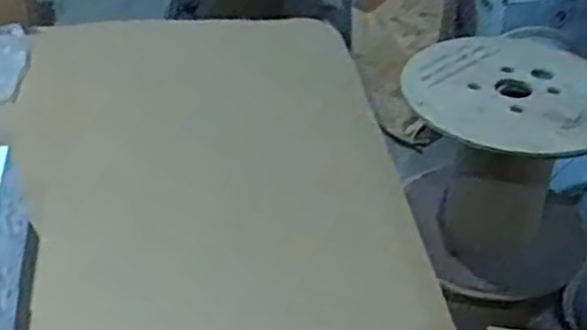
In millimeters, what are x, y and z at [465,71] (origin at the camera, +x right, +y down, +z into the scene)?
(278, -151, 1269)

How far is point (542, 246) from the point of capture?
1.335 meters

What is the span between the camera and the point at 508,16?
1.945 m

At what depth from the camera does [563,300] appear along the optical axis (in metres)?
1.345

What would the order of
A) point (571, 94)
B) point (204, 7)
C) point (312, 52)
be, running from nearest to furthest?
point (312, 52)
point (571, 94)
point (204, 7)

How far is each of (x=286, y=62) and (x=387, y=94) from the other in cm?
84.5

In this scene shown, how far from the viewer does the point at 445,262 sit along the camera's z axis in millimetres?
1294

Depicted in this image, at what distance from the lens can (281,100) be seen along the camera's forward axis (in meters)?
1.161

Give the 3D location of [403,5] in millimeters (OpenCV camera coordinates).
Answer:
(266, -384, 1892)

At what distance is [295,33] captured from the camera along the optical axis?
3.399 ft

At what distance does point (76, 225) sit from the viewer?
2.972 feet

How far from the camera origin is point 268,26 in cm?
102.5

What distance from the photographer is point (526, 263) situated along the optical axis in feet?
4.367

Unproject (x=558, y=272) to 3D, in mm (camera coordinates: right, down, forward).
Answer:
(449, 182, 1337)

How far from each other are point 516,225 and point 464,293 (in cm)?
15.1

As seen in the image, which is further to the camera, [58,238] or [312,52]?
[312,52]

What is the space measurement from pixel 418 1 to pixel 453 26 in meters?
0.135

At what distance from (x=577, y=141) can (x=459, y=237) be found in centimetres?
27.4

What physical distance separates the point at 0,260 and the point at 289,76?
1.943ft

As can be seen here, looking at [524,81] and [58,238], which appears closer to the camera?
[58,238]

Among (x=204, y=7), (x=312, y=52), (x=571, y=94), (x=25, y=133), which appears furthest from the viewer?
(x=204, y=7)

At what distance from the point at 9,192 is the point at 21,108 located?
23.7cm

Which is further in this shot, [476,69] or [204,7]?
[204,7]
